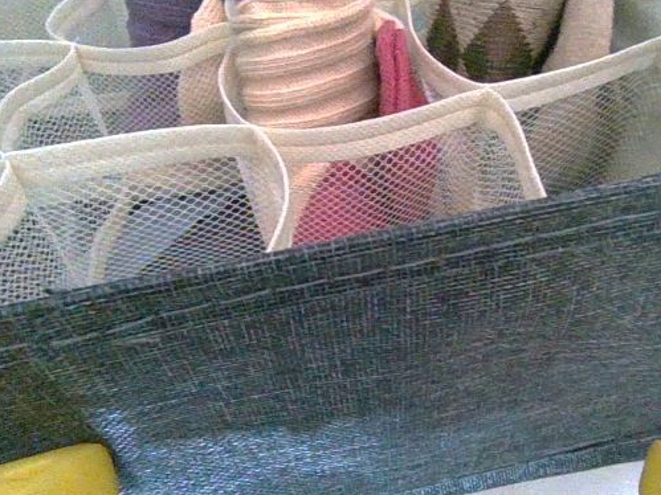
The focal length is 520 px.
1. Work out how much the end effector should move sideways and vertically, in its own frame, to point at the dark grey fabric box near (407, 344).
right 0.5 cm; up 2.2 cm
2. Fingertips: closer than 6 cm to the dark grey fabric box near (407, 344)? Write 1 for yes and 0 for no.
1
